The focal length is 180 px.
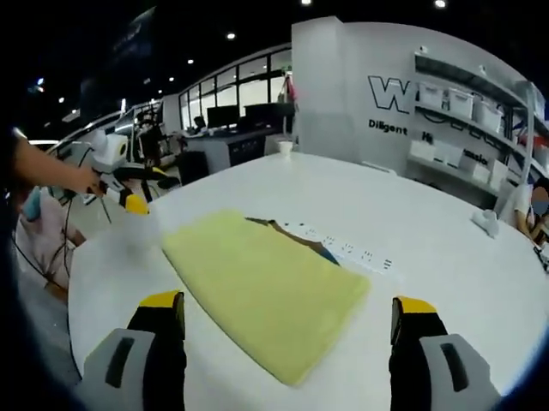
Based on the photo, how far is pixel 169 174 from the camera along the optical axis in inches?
130.38

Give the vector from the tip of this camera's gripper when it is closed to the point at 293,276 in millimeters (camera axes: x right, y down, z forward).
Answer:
(3, 42, 146)

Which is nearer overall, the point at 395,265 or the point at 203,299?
the point at 203,299

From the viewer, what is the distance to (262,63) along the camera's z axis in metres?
2.830

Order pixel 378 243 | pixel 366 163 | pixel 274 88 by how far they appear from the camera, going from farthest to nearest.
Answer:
1. pixel 274 88
2. pixel 366 163
3. pixel 378 243

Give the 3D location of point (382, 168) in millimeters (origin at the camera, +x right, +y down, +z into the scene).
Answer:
(618, -292, 1005)

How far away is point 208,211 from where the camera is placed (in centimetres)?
46.0

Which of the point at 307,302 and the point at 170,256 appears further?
the point at 170,256

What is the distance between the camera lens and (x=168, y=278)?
0.263m

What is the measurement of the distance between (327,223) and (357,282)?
0.172 m

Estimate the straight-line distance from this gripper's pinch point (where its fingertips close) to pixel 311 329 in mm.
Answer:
111

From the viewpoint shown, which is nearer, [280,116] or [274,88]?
[280,116]

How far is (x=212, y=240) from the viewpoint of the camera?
1.146ft

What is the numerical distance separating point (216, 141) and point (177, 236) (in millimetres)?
2022

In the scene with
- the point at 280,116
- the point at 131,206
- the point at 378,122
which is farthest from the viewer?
the point at 280,116

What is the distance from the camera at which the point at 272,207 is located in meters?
0.468

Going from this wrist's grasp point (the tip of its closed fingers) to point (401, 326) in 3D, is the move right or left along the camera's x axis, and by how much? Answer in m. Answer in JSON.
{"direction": "right", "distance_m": 0.044}

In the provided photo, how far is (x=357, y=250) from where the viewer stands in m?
0.325

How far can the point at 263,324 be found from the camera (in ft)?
0.663

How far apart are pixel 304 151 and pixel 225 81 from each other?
4.343m

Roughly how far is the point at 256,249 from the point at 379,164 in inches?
92.37

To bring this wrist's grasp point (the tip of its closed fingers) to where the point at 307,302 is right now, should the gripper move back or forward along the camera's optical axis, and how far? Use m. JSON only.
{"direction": "forward", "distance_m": 0.102}

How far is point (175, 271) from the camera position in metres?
0.280

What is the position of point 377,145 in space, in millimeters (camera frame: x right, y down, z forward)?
(1226, -899, 2038)

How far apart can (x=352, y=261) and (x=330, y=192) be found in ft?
0.942

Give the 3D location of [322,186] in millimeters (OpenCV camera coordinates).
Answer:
(124, -92, 583)

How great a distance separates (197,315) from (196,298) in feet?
0.096
